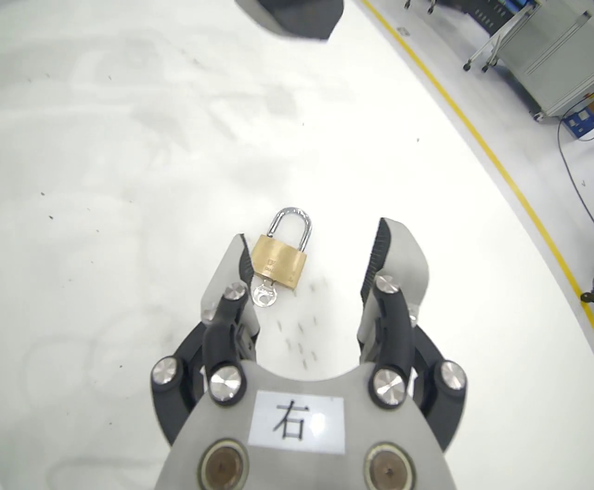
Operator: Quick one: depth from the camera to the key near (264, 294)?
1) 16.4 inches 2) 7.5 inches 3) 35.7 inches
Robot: 2) 7.5 inches
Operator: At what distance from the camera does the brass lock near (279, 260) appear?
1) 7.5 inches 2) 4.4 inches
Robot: 1) 7.5 inches
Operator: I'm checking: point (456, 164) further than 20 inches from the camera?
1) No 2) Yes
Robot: 1) No
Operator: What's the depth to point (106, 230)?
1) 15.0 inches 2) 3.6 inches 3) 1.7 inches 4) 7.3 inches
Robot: 4) 7.3 inches
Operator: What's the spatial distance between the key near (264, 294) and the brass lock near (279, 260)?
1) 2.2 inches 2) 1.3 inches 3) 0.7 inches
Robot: 2) 1.3 inches
